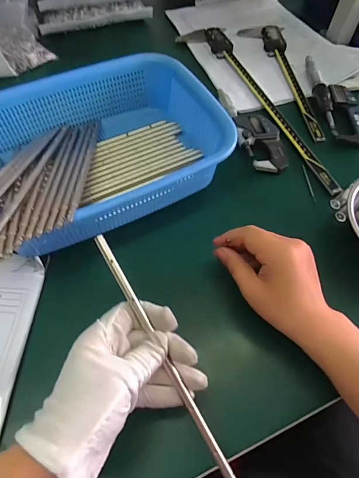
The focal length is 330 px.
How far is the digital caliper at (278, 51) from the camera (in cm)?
51.1
